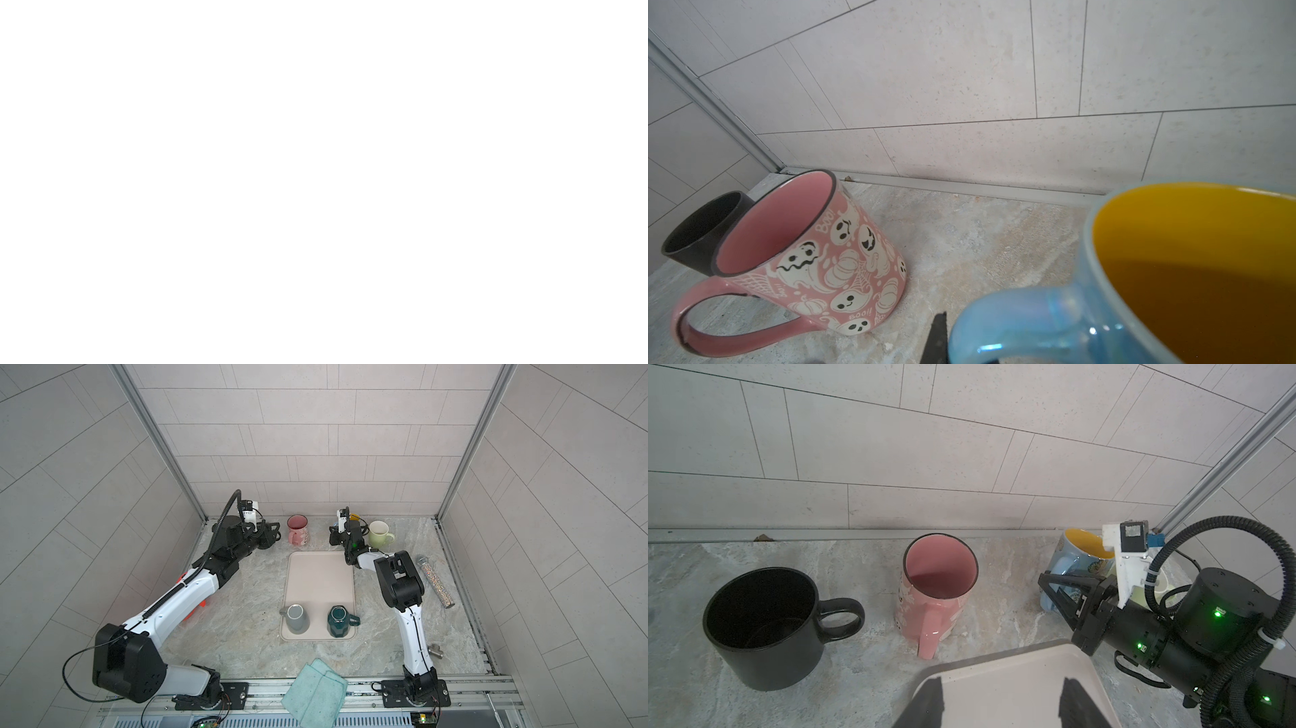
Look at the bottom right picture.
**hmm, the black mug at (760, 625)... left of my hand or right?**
Left

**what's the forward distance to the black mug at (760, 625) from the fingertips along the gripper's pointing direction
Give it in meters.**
0.168m

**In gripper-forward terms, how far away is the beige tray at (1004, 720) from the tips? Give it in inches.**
5.7in

